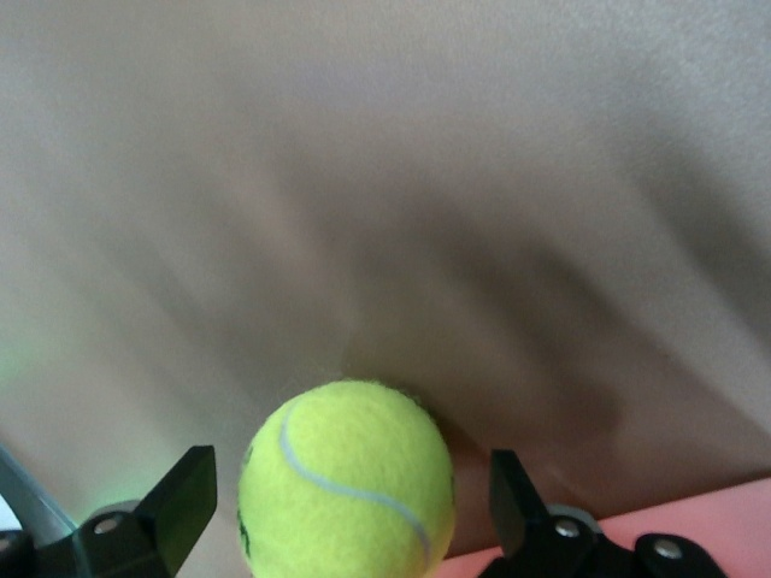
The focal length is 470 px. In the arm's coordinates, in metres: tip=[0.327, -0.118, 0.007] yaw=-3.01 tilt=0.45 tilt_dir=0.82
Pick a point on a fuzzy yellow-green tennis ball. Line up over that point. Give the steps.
Fuzzy yellow-green tennis ball: at (346, 482)
Spot straight below the gripper: (372, 435)
Error right in the picture ≈ 0.013 m (as if seen from straight overhead; perspective puts the point's pixel left of the landing spot)
Error up in the picture ≈ 0.027 m (as if seen from straight overhead; perspective puts the point's pixel below the landing spot)
Picture right, in the arm's axes = (cos(yaw), sin(yaw)) = (cos(-3.01), sin(-3.01)) = (-0.991, -0.131)
Picture up, in the arm's axes = (-sin(yaw), cos(yaw)) = (0.131, -0.991)
Move = error right × picture right + error up × picture up = 0.013 × (-0.991, -0.131) + 0.027 × (0.131, -0.991) = (-0.009, -0.028) m
Target = tip + move = (0.327, -0.118) + (-0.009, -0.028) = (0.318, -0.146) m
Length of the move = √((-0.009)² + (-0.028)²) = 0.029 m
Already lined up (within 0.02 m)? 0.029 ≥ 0.02, so no
